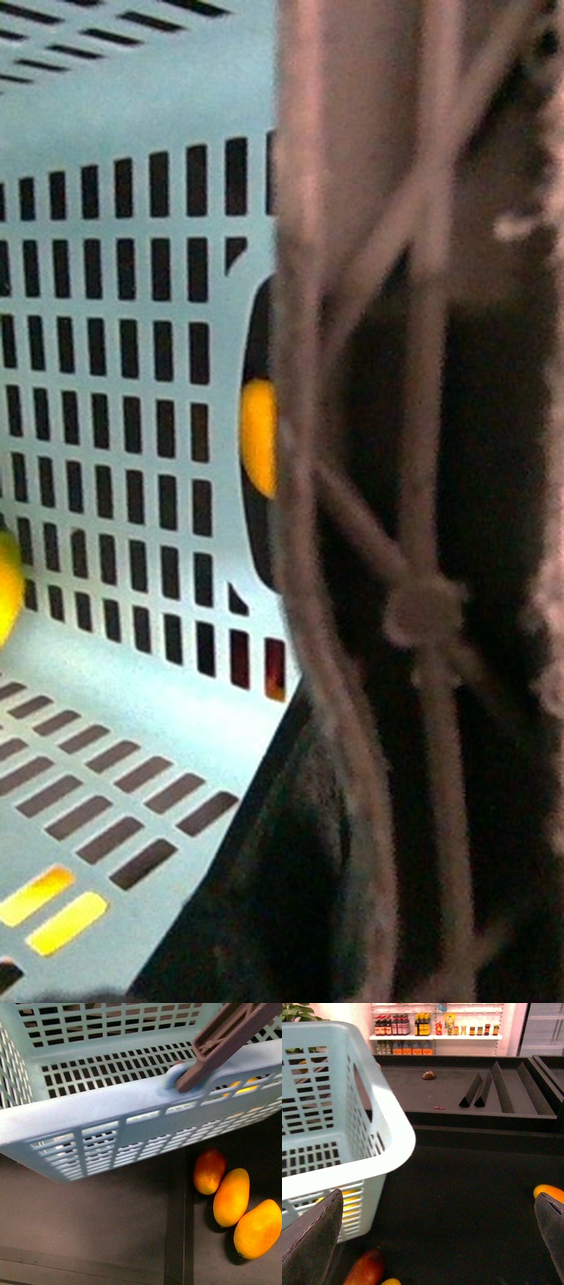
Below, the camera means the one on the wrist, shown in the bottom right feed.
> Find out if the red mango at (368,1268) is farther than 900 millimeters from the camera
no
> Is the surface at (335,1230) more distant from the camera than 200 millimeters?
no
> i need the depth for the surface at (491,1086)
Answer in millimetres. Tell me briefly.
The surface at (491,1086) appears at a camera distance of 1175 millimeters.
